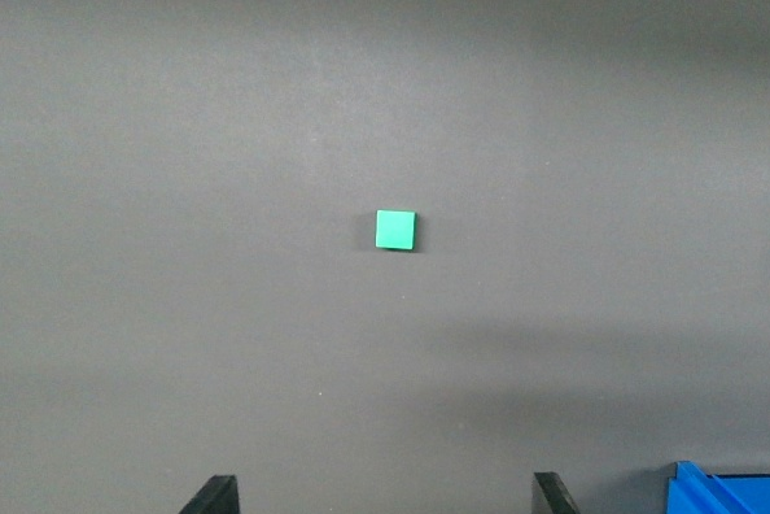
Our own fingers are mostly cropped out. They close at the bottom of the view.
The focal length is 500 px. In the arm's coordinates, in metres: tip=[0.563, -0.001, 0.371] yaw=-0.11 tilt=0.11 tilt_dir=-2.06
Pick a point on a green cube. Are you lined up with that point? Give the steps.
Green cube: at (396, 223)
Going straight down, the gripper lands at: (423, 310)
Error right in the image ≈ -0.024 m
Error up in the image ≈ 0.090 m
Image right, in the arm's axes = (cos(yaw), sin(yaw)) = (cos(-0.11), sin(-0.11)) = (0.994, -0.110)
Image up, in the arm's axes = (-sin(yaw), cos(yaw)) = (0.110, 0.994)
Move = error right × image right + error up × image up = -0.024 × (0.994, -0.110) + 0.090 × (0.110, 0.994) = (-0.014, 0.092) m
Goal = tip + move = (0.563, -0.001) + (-0.014, 0.092) = (0.549, 0.091) m
Length of the move = √((-0.014)² + 0.092²) = 0.093 m
Lined up (within 0.02 m)? 0.093 ≥ 0.02, so no
